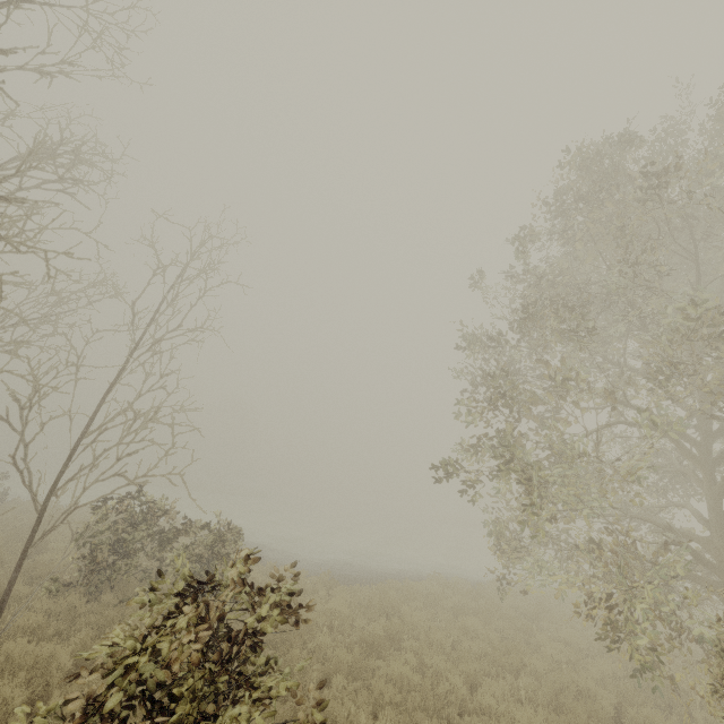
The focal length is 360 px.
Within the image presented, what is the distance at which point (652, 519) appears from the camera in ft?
32.0

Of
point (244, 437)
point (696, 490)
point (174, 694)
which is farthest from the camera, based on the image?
point (244, 437)

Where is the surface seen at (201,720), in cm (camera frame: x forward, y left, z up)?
(289, 128, -286)

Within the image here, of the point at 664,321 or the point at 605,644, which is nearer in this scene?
the point at 664,321

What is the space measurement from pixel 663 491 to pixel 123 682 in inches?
564

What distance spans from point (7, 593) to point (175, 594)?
5893 mm

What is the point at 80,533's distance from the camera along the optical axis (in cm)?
888

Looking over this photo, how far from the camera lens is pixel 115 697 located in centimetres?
273

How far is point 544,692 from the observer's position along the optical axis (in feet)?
23.8

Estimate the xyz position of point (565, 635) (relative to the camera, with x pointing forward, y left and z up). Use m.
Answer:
(10.66, -5.98, -8.05)

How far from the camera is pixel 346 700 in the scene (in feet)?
19.8

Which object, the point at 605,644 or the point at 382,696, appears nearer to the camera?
the point at 382,696

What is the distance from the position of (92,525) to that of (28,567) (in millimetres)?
4116

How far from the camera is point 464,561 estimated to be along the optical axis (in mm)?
25328

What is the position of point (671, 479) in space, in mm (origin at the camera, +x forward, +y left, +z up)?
(11695, -9996, -3783)

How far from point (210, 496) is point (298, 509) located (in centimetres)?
1245

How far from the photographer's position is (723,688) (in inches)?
167

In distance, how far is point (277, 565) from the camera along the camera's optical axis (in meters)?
16.3

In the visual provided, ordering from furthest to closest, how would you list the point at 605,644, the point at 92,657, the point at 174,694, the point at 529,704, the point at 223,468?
1. the point at 223,468
2. the point at 605,644
3. the point at 529,704
4. the point at 92,657
5. the point at 174,694

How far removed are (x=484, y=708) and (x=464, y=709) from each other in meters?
0.49

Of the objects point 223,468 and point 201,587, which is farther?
point 223,468

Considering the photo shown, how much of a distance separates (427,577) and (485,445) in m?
12.5

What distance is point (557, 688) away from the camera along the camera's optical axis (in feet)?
24.2
